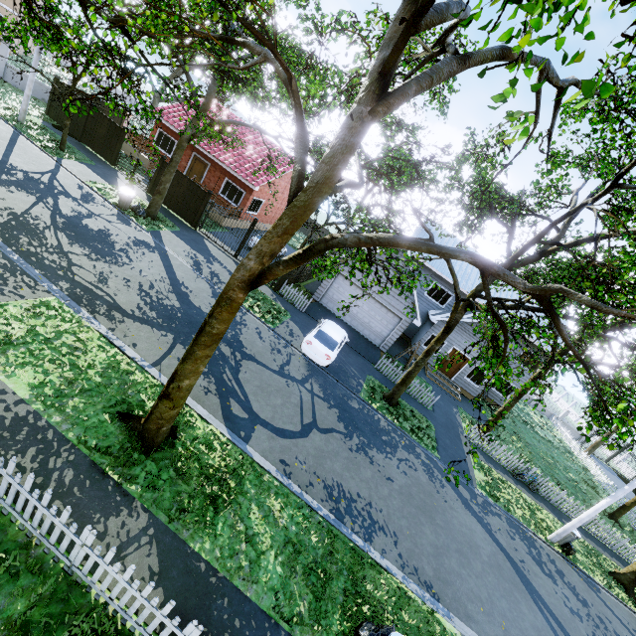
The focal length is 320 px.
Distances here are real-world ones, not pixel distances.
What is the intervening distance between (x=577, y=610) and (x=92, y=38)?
23057mm

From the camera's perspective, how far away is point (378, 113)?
15.9 feet

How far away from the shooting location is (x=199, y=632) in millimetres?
4406

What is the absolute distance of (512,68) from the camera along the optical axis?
2.85 metres

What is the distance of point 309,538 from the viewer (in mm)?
7840

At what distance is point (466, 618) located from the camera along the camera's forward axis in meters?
8.70

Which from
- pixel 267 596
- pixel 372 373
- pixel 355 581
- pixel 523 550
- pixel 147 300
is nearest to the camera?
pixel 267 596

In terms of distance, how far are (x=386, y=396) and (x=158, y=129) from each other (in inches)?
1048

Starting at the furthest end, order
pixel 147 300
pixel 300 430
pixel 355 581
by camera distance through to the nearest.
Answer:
1. pixel 147 300
2. pixel 300 430
3. pixel 355 581

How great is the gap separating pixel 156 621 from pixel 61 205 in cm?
1562

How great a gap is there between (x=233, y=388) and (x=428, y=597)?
8082 mm

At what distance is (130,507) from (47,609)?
1.70 meters

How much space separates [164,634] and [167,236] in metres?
16.7

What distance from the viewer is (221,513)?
7.06m

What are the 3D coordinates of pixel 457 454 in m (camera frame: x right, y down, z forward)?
(7.15, 7.00, 16.28)

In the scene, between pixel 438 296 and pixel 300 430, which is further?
pixel 438 296

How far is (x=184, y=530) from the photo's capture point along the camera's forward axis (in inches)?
250

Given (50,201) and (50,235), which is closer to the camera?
(50,235)

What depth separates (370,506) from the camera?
32.7 feet

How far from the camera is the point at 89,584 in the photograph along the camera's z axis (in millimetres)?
4840

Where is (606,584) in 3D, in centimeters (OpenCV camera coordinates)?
(1323, 1223, 1457)

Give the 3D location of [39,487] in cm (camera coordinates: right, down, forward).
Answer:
(-489, 297, 557)

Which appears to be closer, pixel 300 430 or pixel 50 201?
pixel 300 430
